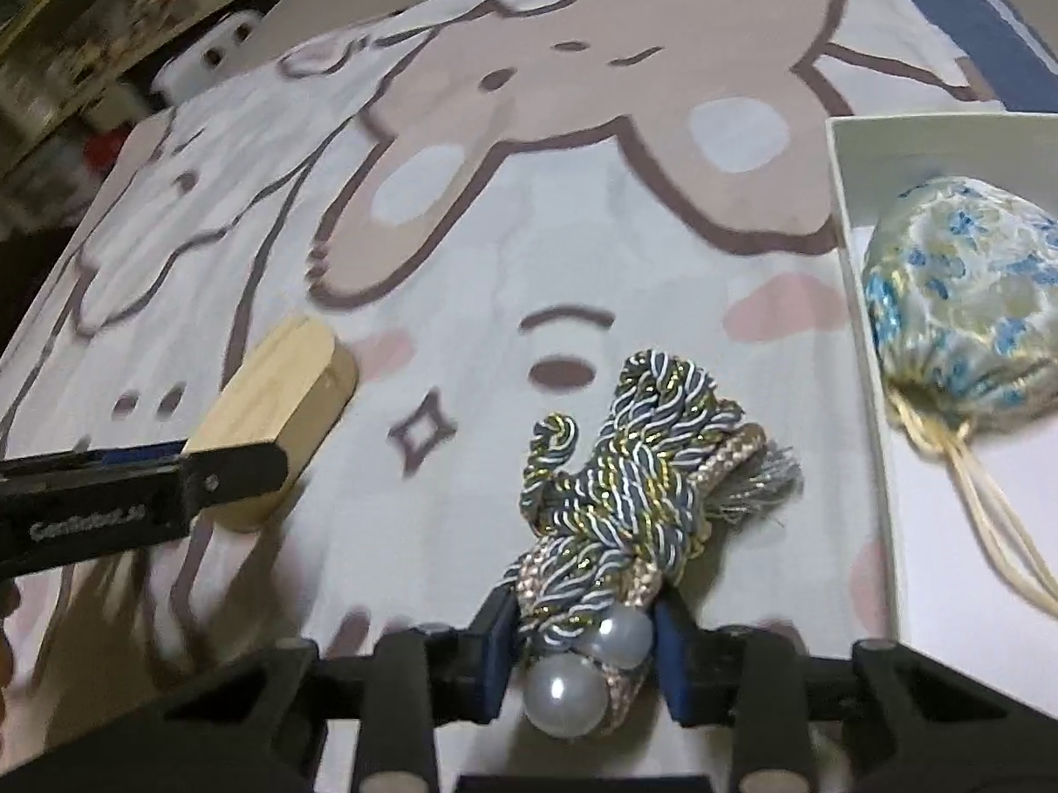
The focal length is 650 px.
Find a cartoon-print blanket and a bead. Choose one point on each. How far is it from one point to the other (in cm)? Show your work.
Cartoon-print blanket: at (529, 181), depth ≈ 29.1 cm
Bead: at (563, 693), depth ≈ 11.6 cm
Offset in the image plane ≈ 17.3 cm
Depth offset = 29.1 - 11.6 = 17.5 cm
Straight-line distance = √(offset in the image plane² + depth offset²) = √(17.3² + 17.5²) = 24.6 cm
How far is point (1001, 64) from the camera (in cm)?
24.9
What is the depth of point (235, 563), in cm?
22.2
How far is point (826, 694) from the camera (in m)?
0.082
